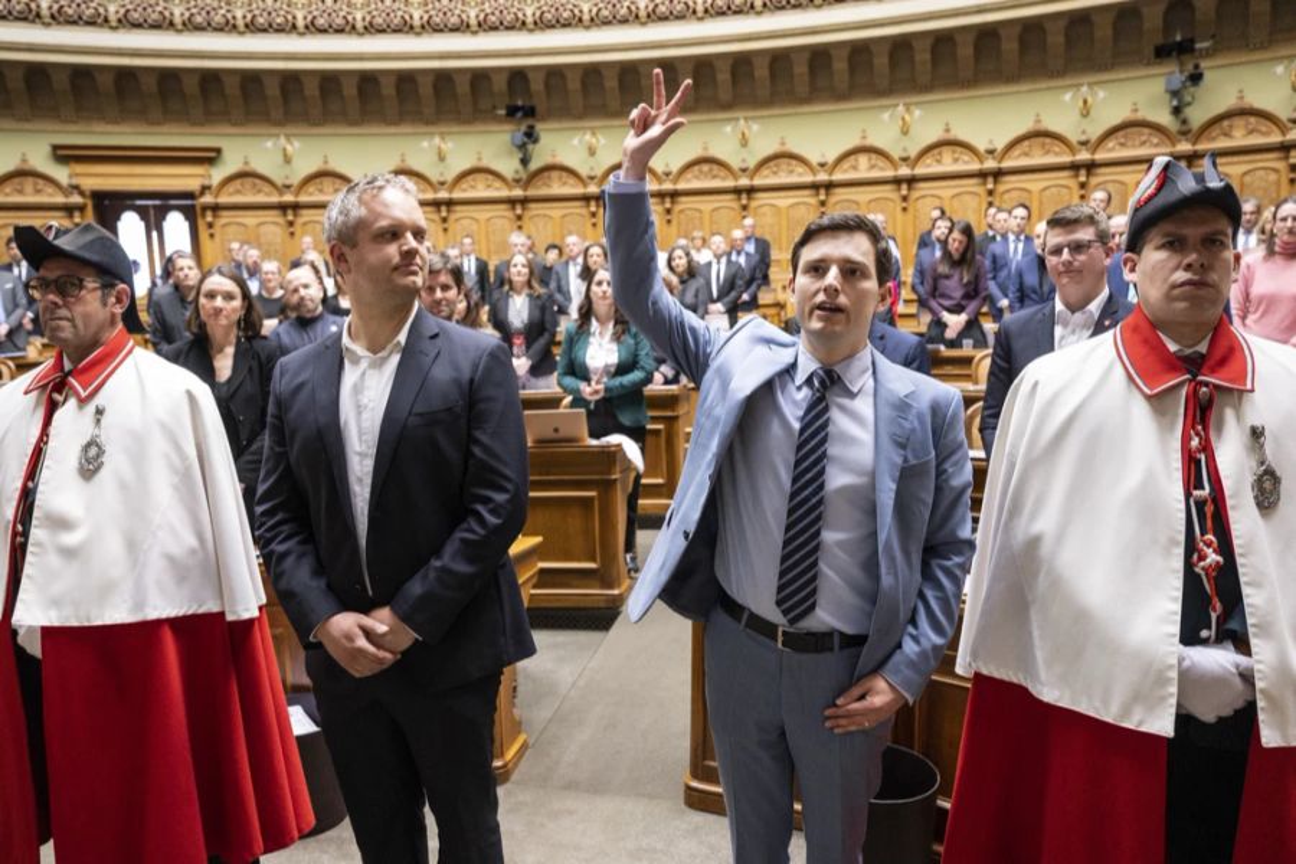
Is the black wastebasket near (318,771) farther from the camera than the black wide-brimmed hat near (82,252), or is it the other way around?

The black wastebasket

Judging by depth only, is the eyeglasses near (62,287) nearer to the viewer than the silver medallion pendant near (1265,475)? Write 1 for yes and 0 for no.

0

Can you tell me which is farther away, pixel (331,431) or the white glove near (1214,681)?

Pixel (331,431)

